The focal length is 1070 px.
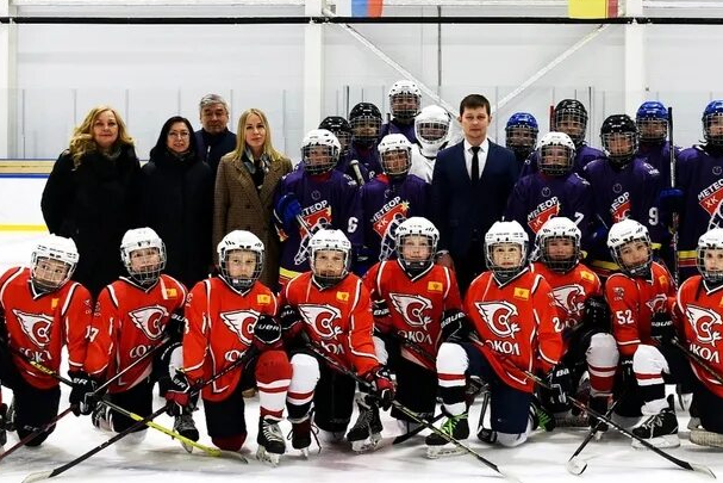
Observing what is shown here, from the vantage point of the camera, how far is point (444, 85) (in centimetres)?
1568

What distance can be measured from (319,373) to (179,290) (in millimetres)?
656

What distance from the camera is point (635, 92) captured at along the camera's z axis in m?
15.1

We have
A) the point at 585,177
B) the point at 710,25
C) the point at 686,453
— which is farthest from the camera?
the point at 710,25

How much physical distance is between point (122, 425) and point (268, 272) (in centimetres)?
111

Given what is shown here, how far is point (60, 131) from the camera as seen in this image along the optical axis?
16548mm

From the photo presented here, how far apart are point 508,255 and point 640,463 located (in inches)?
36.2

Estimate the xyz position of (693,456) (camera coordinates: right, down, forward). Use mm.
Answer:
(1243, 802, 3949)

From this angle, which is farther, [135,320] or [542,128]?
[542,128]

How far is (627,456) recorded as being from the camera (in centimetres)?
399

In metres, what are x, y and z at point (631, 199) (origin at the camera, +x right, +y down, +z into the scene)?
(1.22, -0.19, 4.71)

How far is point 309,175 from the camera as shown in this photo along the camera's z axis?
478 cm

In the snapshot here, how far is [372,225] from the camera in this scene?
15.8 feet

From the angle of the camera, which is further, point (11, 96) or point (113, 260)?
point (11, 96)

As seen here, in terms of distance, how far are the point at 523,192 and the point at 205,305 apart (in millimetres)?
1525

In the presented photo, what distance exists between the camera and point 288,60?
16184 mm

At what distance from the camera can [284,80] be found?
16.2 m

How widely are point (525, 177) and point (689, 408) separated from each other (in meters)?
1.26

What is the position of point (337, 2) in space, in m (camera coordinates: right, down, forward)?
(-0.33, -3.41, 15.24)

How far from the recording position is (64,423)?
4706 millimetres

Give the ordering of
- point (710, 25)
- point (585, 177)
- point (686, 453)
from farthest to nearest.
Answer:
1. point (710, 25)
2. point (585, 177)
3. point (686, 453)

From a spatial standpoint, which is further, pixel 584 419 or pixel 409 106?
pixel 409 106

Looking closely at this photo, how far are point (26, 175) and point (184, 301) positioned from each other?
10059mm
